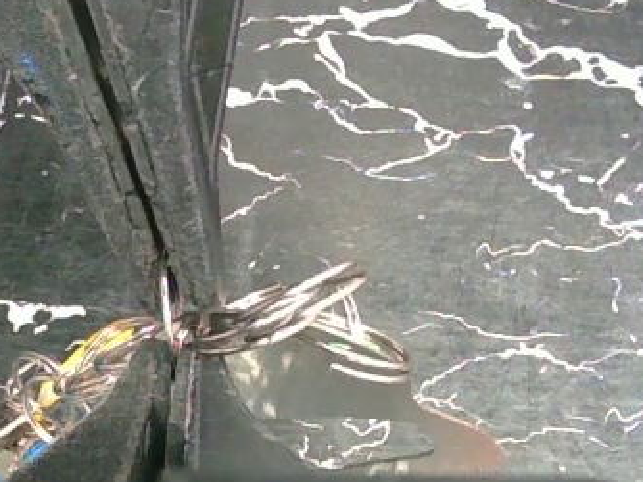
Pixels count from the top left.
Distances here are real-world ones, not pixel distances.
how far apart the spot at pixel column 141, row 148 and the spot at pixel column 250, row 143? 20.0 cm
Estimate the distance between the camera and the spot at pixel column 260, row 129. 32.3 cm
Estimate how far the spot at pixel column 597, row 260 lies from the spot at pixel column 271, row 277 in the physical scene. 12.0 cm
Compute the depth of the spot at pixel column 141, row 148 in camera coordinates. 12.2 cm
